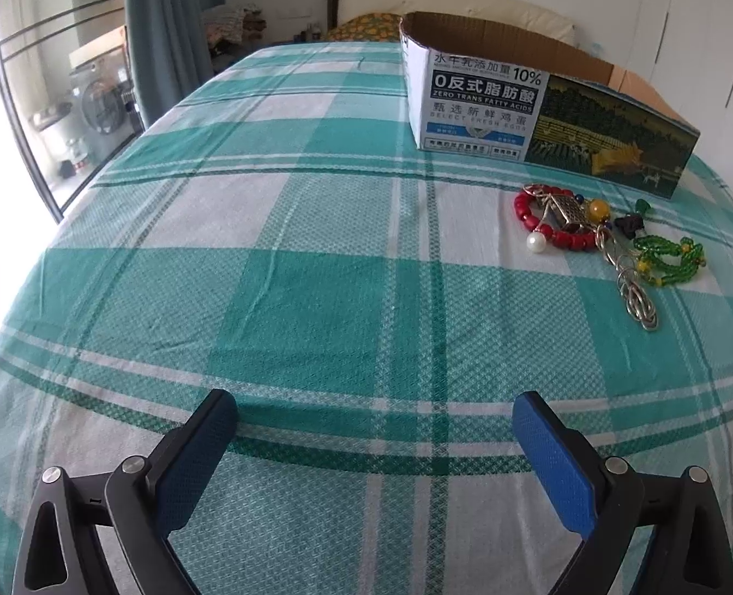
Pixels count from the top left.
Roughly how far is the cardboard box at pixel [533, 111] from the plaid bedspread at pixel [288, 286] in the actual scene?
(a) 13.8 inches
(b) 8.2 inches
b
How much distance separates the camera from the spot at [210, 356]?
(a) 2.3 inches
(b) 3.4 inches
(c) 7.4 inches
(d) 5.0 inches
d
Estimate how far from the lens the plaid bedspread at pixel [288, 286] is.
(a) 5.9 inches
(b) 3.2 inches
a
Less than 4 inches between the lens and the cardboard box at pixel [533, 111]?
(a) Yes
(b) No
b
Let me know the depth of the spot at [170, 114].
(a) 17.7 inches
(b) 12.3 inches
b
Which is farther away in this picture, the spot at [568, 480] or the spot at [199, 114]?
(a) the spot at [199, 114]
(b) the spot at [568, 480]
a
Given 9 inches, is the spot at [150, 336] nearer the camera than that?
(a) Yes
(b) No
a
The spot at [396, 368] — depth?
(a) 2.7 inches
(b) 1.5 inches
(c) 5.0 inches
c
